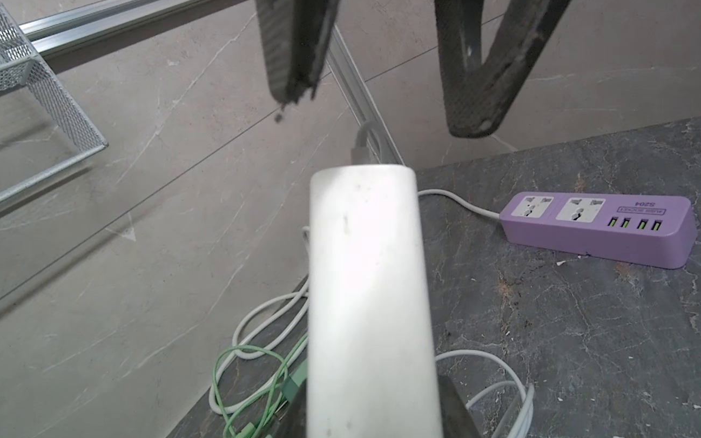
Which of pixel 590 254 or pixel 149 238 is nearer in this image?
pixel 590 254

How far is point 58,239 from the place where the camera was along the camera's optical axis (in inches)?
17.20

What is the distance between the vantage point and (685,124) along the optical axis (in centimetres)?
37.8

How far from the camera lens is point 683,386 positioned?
208 mm

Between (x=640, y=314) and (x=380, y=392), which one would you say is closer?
(x=380, y=392)

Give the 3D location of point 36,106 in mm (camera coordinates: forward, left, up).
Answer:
(429, 348, 119)

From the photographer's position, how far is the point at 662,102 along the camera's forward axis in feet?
1.43

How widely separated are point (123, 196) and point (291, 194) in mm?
240

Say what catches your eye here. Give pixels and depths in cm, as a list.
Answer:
- purple power strip (601, 222): 30.0 cm
- plug (369, 318): 7.2 cm

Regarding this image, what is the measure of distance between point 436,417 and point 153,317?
506mm

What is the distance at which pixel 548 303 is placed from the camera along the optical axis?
30.6cm

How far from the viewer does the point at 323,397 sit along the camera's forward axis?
70 millimetres

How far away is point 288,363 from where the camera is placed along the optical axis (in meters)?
0.44

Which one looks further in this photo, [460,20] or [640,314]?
[640,314]

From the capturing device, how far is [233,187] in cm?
56.8

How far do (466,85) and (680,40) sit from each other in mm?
504

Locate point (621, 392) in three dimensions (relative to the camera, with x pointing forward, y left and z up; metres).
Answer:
(0.225, -0.174, -0.104)

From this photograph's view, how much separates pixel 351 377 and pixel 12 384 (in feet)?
1.65
